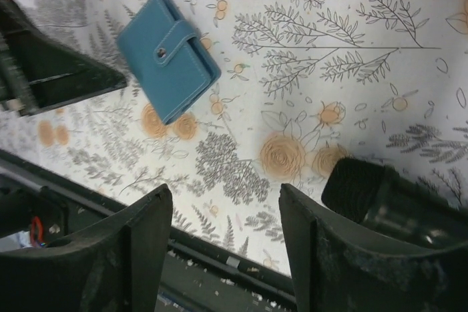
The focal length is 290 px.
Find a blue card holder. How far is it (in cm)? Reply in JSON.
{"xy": [173, 68], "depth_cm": 26.9}
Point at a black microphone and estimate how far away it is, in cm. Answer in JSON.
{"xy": [374, 198], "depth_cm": 17.8}
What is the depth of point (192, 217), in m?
0.31
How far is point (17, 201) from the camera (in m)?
0.43
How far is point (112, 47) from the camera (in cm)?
32.9
